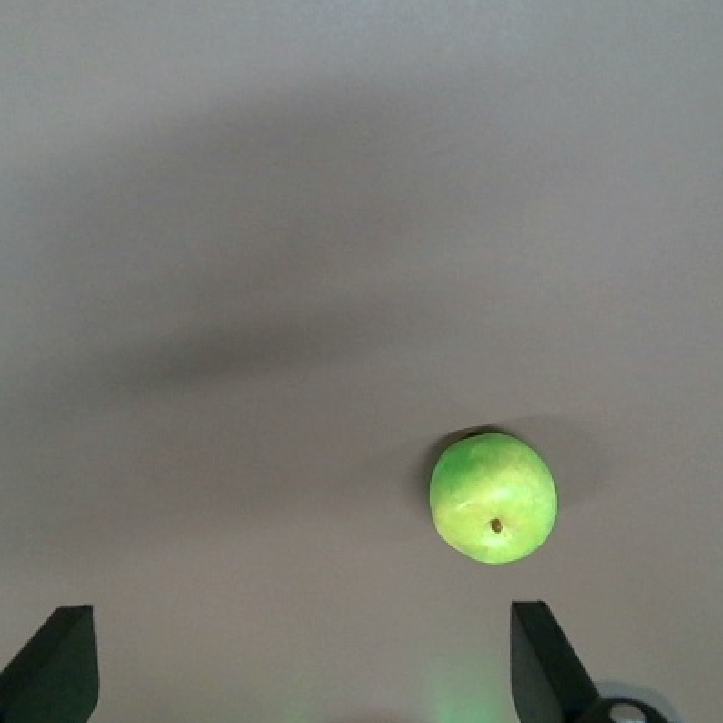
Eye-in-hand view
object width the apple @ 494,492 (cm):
8
